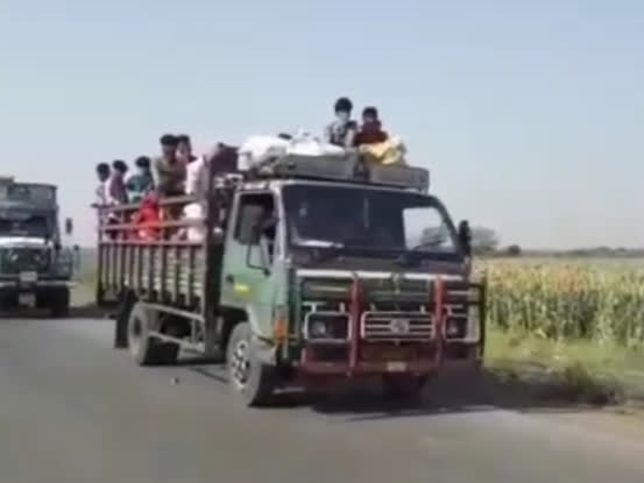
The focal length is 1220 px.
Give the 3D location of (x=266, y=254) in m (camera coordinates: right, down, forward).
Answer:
(-0.56, 0.13, 12.21)

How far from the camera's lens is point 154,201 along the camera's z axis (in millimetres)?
16504

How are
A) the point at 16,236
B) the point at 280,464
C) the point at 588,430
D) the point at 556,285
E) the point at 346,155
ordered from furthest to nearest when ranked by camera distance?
the point at 16,236 → the point at 556,285 → the point at 346,155 → the point at 588,430 → the point at 280,464

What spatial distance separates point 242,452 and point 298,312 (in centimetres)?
220

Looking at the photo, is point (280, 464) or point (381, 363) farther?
point (381, 363)

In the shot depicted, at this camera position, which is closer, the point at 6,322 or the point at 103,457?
the point at 103,457

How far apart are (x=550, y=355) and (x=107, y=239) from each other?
270 inches

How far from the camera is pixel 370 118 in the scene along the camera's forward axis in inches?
573

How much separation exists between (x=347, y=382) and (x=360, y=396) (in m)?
0.51

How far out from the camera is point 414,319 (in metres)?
11.9

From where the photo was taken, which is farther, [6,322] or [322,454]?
[6,322]

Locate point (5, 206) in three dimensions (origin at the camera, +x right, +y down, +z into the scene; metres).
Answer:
(-7.22, -0.80, 27.65)

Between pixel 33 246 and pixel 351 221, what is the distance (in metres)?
16.2

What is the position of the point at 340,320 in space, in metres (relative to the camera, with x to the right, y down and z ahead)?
(0.18, 0.75, 11.57)

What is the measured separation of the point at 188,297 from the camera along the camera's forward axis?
14390 millimetres

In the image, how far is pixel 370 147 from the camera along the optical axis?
14.0 metres

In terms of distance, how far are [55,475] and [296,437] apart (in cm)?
251

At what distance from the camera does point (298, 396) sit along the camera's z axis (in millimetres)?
13071

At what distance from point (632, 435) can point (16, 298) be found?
21033 millimetres

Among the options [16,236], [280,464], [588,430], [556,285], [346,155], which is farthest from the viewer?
[16,236]

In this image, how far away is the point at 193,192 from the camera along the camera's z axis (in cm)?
1439

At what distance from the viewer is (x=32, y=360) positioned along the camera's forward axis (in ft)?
55.9

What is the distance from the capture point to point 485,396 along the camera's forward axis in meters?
13.8
